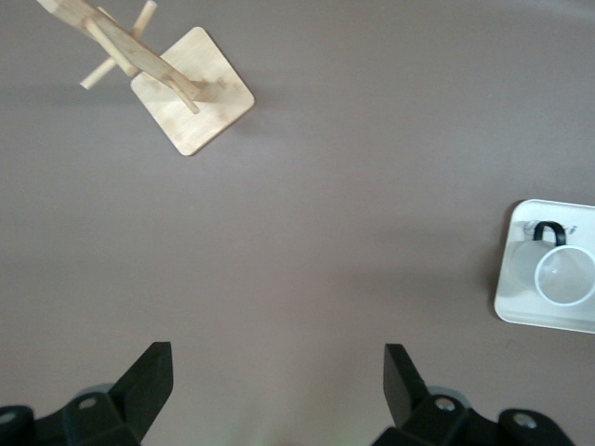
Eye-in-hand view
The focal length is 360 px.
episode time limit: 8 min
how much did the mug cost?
can't tell from the photo

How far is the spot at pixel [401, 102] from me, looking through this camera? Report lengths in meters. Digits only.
0.611

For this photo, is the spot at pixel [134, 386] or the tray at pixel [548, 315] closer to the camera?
spot at pixel [134, 386]

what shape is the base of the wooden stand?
square with rounded corners

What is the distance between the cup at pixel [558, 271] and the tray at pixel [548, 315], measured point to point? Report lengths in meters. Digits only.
0.081

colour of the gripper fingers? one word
black

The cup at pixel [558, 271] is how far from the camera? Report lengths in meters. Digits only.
0.624

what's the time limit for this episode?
8 minutes

